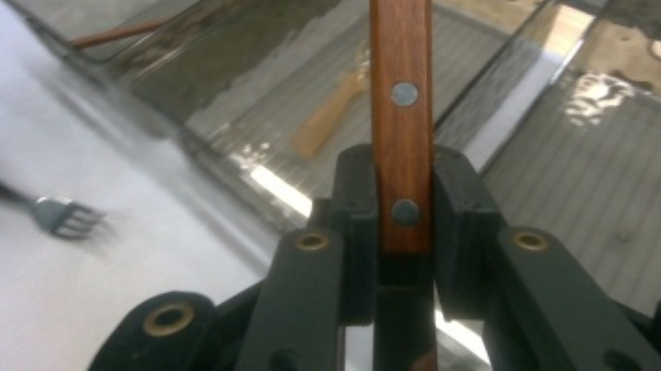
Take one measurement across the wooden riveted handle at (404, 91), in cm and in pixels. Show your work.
True size: about 1.3 cm
Edge pixels: (371, 91), (430, 91)
Size in pixels = 430 - 371 = 59 px
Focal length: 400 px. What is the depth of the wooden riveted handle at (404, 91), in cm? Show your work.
Distance from the camera = focal length * true size / size in pixels = 400 * 1.3 / 59 = 8.8 cm
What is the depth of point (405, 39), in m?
0.09
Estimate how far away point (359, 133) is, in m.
0.29
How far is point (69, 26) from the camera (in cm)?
34.2
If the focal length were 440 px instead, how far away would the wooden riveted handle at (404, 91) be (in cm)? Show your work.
Distance from the camera = focal length * true size / size in pixels = 440 * 1.3 / 59 = 9.7 cm
